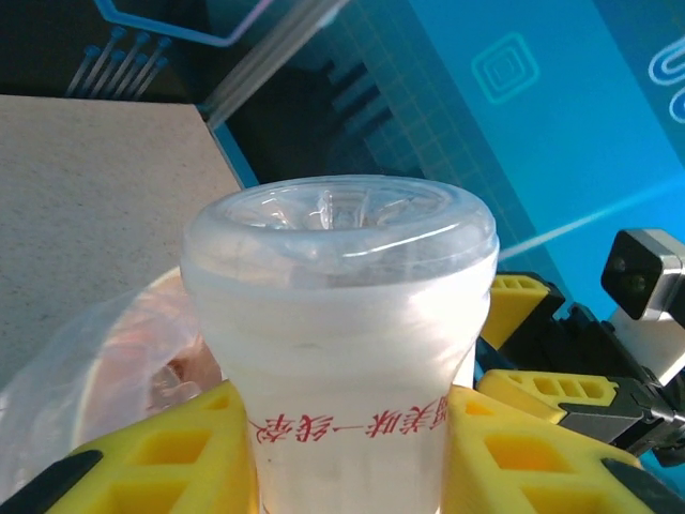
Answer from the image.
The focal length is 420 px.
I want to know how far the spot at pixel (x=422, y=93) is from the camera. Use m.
Approximately 0.650 m.
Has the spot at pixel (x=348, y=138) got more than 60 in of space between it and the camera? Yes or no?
No.
